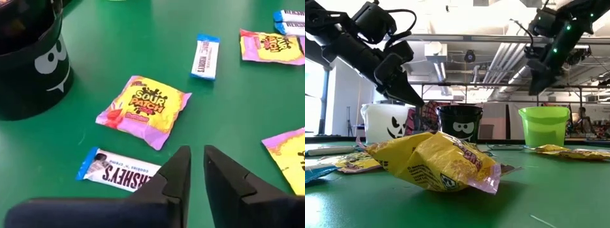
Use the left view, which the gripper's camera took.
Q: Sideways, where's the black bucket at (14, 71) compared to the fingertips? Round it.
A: 15 cm to the left
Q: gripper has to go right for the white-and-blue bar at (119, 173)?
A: nope
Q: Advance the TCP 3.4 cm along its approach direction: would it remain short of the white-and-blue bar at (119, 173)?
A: yep
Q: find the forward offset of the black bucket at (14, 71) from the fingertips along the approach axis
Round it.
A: 8 cm
